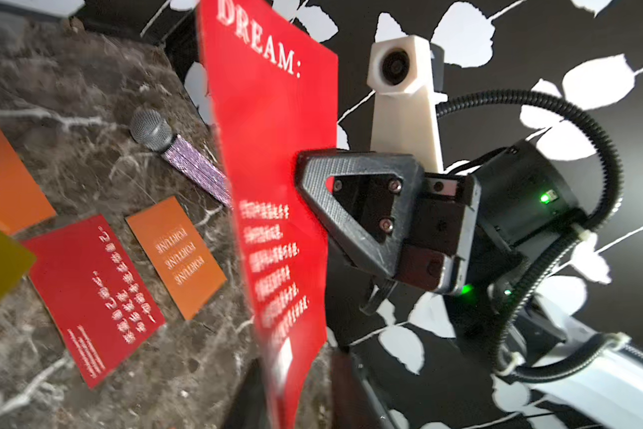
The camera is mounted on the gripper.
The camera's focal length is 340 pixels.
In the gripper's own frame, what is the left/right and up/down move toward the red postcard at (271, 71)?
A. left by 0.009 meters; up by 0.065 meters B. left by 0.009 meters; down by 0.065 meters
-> A
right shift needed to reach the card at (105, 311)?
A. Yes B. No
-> B
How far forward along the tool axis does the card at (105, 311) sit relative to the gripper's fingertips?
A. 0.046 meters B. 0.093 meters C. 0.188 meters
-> C
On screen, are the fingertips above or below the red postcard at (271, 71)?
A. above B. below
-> B
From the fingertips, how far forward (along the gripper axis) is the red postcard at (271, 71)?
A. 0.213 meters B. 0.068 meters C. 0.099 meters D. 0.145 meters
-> B
